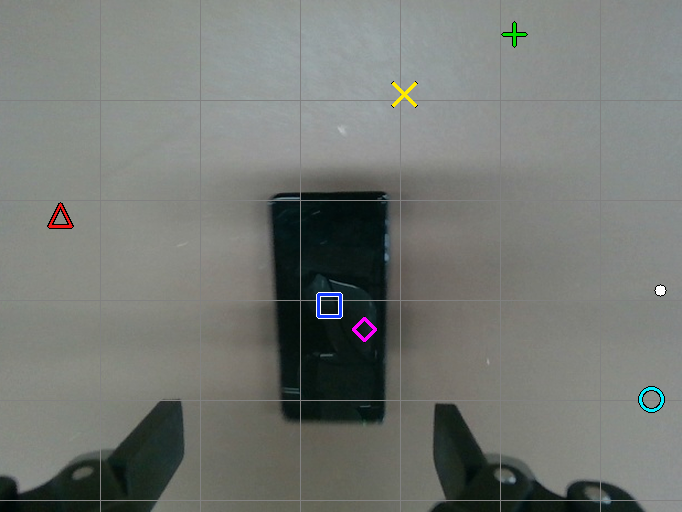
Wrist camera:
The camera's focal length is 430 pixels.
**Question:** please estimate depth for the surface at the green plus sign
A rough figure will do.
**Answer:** 23 centimeters

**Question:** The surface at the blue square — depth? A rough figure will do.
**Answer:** 27 centimeters

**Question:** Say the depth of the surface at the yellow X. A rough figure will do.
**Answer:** 24 centimeters

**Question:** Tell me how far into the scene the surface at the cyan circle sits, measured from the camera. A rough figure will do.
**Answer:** 29 centimeters

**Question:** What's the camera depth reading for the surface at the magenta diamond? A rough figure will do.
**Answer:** 27 centimeters

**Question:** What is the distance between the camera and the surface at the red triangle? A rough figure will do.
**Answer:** 27 centimeters

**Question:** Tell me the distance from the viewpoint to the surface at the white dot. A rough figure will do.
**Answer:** 27 centimeters

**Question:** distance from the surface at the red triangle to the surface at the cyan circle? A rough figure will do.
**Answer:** 41 centimeters

